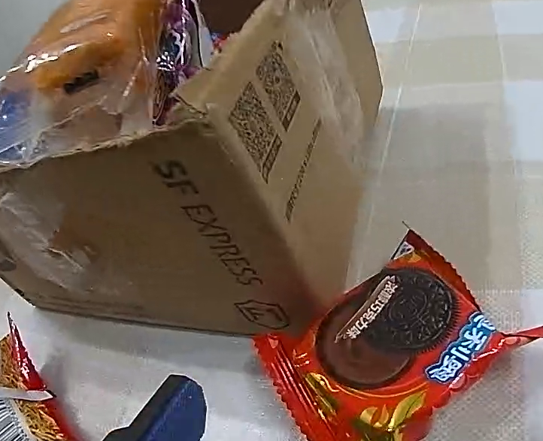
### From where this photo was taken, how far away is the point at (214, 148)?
The point at (214, 148) sits about 0.106 metres away.

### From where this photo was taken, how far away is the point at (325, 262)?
The point at (325, 262) sits about 0.158 metres away.

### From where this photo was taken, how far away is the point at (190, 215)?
The point at (190, 215) sits about 0.126 metres away.

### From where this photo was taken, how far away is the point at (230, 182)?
The point at (230, 182) sits about 0.114 metres away.

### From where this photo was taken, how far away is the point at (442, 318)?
The point at (442, 318) sits about 0.127 metres away.

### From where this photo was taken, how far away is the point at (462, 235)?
The point at (462, 235) sits about 0.175 metres away.

